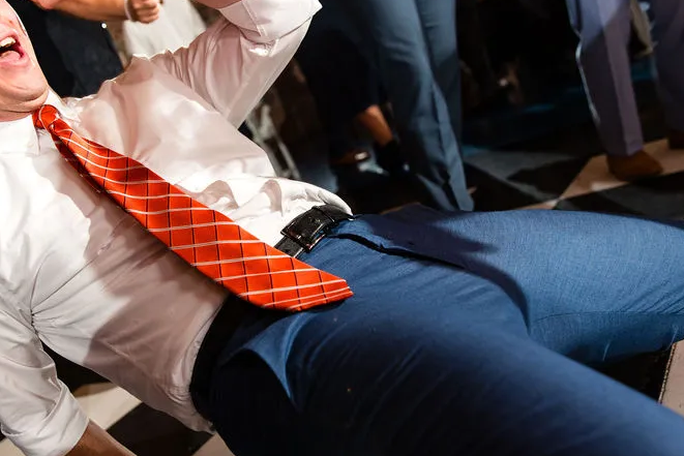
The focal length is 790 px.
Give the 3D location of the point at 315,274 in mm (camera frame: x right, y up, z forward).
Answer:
(-29, -50, 845)

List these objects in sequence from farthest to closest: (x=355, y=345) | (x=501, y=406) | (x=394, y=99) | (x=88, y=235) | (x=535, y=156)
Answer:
1. (x=535, y=156)
2. (x=394, y=99)
3. (x=88, y=235)
4. (x=355, y=345)
5. (x=501, y=406)

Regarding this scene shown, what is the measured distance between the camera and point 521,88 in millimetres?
2803

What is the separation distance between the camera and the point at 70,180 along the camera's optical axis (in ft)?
3.13

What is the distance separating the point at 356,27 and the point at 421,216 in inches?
42.1

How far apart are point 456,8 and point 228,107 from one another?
1.71 metres

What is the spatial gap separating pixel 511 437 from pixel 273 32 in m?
0.62

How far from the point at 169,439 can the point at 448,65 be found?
3.67 ft

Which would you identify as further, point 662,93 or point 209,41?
point 662,93

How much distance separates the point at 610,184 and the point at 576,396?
4.66 ft

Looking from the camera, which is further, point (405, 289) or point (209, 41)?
point (209, 41)

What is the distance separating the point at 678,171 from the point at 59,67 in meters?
1.48

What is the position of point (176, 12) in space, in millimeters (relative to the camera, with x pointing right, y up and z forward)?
(-483, 627, 2254)

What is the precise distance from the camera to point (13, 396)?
94 cm

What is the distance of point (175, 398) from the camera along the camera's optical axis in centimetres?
95

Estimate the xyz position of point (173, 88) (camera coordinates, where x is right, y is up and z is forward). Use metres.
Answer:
(-0.22, 0.19, 1.03)

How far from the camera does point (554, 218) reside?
100 centimetres

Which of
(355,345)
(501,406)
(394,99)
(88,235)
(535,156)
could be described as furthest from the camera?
(535,156)

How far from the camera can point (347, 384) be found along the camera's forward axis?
2.40 ft

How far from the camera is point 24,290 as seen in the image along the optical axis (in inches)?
37.0

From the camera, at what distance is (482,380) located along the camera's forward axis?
659 mm

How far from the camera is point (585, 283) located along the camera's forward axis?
906mm

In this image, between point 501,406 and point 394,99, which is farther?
point 394,99
